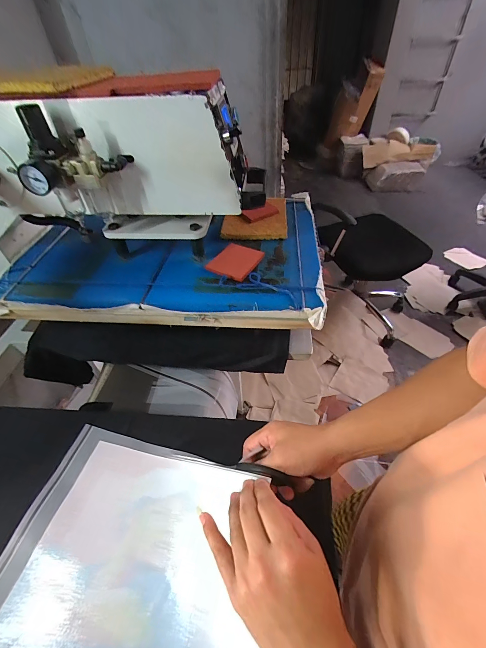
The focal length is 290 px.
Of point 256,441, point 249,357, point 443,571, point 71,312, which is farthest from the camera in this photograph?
point 249,357

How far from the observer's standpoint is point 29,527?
0.371m

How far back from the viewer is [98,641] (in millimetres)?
299

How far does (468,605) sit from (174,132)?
0.556m

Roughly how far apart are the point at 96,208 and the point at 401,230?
1.569 meters

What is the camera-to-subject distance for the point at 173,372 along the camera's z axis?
0.628 m

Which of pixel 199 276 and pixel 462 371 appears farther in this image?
pixel 199 276

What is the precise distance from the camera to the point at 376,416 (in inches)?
13.05

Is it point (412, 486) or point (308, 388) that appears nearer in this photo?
point (412, 486)

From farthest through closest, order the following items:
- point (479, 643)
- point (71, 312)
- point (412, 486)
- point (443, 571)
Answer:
point (71, 312)
point (412, 486)
point (443, 571)
point (479, 643)

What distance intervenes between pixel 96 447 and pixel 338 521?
1.708 ft

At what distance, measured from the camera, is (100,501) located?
1.272 ft

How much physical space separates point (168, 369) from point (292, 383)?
3.142ft

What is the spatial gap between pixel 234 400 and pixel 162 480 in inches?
10.60

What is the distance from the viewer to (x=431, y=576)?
9.15 inches

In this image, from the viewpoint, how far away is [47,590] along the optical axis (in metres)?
0.325

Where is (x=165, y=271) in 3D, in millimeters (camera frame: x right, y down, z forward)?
(-142, -95, 531)

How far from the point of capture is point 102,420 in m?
0.467

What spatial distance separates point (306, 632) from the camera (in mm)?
213

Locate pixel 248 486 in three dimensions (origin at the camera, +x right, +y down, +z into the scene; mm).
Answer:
(6, 169, 302)

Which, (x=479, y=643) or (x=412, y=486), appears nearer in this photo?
(x=479, y=643)

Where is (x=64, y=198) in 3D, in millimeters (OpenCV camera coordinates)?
(-272, -191, 443)

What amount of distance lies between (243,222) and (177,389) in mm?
384
